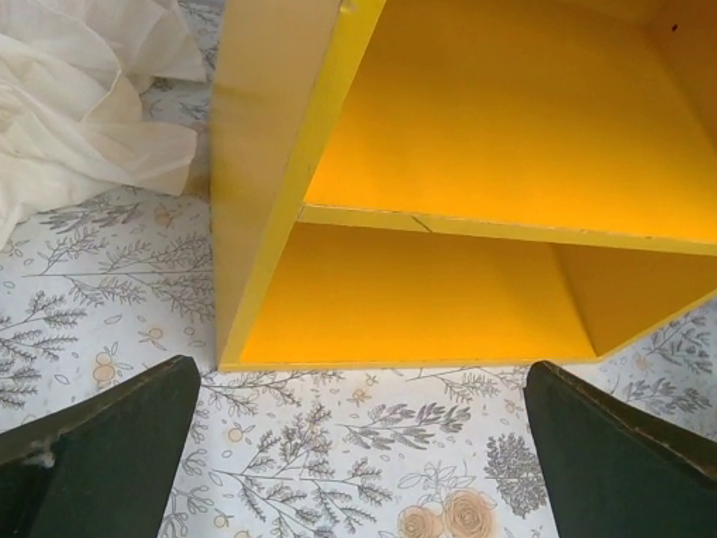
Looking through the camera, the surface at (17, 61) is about 37.9 centimetres away.
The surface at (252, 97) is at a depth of 28.3 centimetres.
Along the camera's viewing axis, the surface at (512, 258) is 51.9 centimetres out.
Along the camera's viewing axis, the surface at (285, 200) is 22.5 centimetres out.
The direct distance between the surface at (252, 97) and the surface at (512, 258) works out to 31.8 centimetres.
